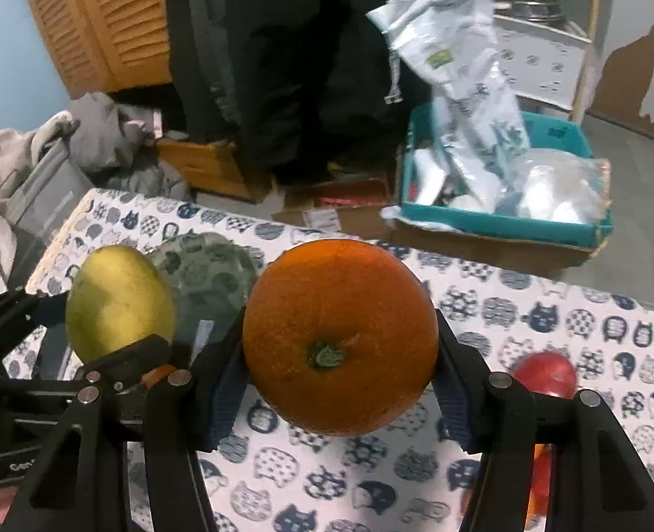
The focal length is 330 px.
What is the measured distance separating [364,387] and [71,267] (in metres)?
0.596

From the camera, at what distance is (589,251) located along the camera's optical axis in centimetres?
39.1

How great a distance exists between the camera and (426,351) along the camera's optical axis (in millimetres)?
84

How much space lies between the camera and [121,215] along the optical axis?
487 mm

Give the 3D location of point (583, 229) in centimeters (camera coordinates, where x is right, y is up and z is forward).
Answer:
(37.2, 4.3, 36.8)

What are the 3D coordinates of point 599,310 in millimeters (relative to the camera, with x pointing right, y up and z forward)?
(310, -62, 278)

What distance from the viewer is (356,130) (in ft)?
1.866

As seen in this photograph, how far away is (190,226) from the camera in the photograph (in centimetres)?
44.2

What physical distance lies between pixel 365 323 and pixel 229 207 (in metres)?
0.968

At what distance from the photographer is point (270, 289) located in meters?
0.089

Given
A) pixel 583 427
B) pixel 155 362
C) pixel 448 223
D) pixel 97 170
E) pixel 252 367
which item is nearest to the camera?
pixel 583 427

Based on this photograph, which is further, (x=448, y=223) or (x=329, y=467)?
(x=448, y=223)

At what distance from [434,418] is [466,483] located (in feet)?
0.260

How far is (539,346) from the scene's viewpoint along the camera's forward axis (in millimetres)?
292

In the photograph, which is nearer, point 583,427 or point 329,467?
point 583,427

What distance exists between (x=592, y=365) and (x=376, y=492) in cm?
26.7

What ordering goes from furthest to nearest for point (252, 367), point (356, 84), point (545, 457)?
point (356, 84)
point (545, 457)
point (252, 367)

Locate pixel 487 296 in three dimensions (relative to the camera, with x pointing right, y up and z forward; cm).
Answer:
(17.1, -3.6, 32.0)

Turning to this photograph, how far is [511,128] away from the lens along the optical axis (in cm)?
46.3

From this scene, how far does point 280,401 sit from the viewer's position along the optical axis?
0.283ft

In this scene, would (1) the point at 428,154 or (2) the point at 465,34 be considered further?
(1) the point at 428,154

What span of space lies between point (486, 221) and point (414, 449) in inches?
12.22

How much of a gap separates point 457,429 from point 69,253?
0.645m
